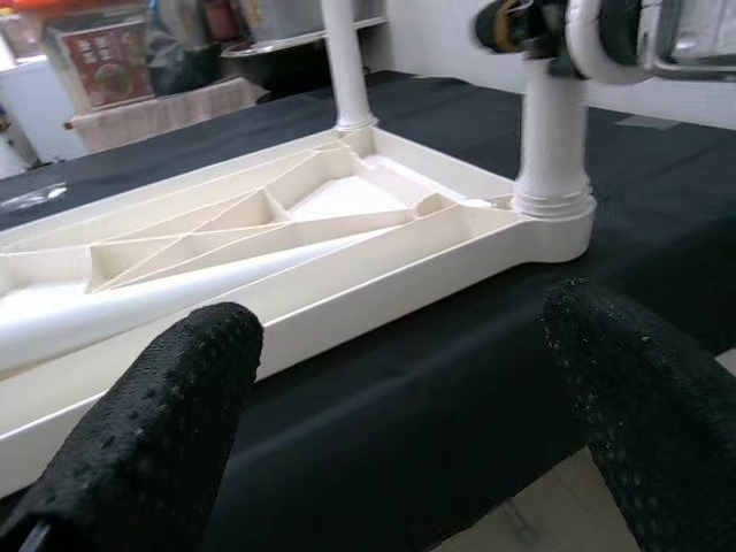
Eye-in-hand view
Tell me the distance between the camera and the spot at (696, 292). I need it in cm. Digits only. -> 29.0
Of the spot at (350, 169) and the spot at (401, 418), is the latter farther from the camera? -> No
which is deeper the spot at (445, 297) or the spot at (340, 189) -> spot at (340, 189)
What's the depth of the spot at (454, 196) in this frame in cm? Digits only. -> 38.9
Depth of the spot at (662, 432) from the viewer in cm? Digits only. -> 6.6
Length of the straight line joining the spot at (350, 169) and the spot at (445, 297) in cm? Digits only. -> 25.6
